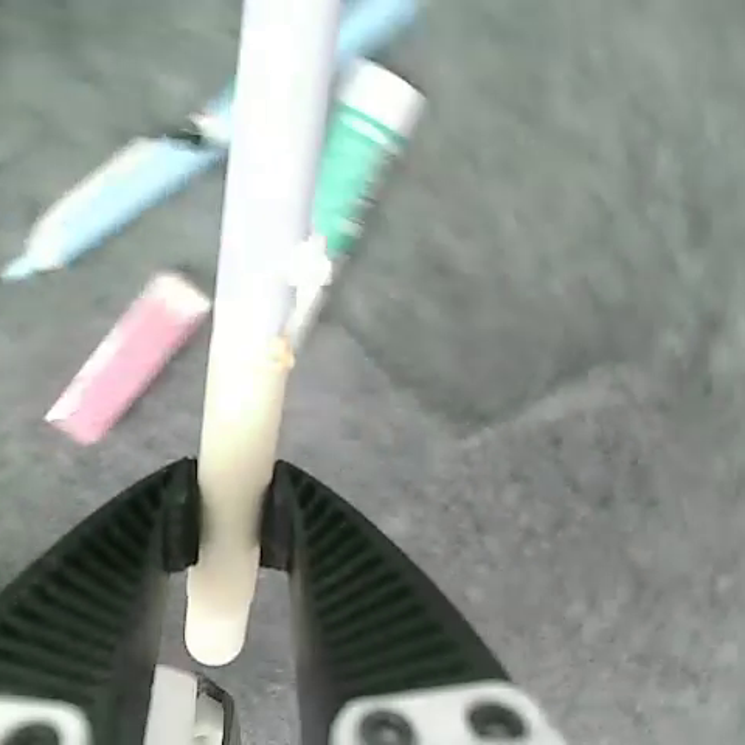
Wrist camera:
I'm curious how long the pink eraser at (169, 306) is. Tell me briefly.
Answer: Roughly 2.4 inches.
